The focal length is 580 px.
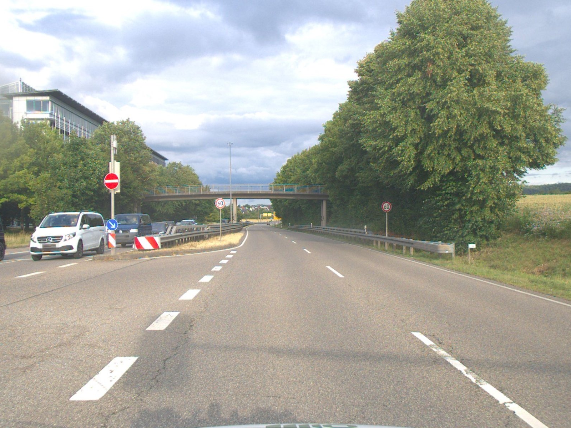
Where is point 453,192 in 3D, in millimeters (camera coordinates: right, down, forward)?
(8079, -1001, 27708)

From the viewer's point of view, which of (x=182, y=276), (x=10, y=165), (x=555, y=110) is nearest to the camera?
(x=182, y=276)

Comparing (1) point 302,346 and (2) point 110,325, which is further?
(2) point 110,325

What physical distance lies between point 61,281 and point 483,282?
10396 millimetres

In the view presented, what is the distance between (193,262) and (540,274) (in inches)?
436

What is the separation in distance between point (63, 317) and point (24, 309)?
3.80 feet

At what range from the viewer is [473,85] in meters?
29.7

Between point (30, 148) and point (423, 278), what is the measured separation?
60.0 m

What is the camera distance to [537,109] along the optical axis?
89.9 feet

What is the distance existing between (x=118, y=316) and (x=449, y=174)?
22.3m

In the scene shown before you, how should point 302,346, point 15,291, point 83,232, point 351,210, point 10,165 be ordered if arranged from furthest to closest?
point 351,210, point 10,165, point 83,232, point 15,291, point 302,346

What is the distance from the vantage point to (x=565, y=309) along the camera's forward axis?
10.1 metres

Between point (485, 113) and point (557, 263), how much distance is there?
8.01 metres

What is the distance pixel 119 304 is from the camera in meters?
10.2

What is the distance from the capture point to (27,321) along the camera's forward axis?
8.56 m

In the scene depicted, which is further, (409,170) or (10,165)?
(10,165)

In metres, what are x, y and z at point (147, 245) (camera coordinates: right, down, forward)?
(-6.01, 1.30, 25.13)

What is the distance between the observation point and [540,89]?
1153 inches

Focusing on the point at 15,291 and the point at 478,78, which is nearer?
the point at 15,291

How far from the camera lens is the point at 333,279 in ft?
49.7

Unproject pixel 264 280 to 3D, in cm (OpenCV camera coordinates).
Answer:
(-51, 158, 1437)

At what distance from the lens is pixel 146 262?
19706 millimetres

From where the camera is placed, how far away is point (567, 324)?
28.7 feet
